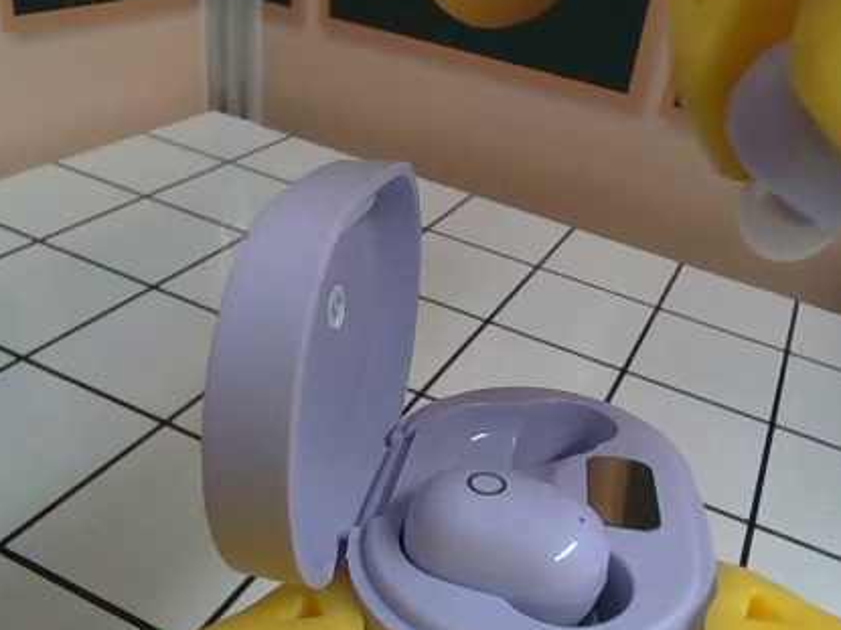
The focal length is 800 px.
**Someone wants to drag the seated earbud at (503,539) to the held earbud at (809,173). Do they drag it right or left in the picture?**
right

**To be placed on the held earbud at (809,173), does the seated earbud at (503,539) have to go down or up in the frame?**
up

